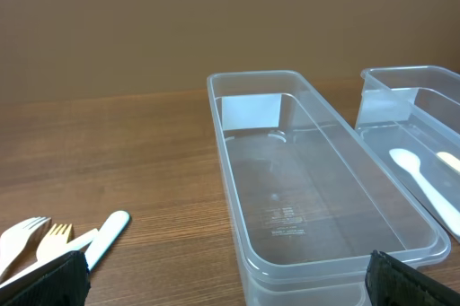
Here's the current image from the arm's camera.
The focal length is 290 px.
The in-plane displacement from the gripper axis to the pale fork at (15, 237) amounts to 21.1 centimetres left and 12.1 centimetres down.
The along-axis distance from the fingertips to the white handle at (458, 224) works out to 17.0 centimetres.
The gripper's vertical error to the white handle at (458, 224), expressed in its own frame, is 11.7 centimetres down.
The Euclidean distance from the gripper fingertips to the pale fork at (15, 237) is 28.8 centimetres.
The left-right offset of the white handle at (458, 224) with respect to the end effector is 23.9 centimetres right.
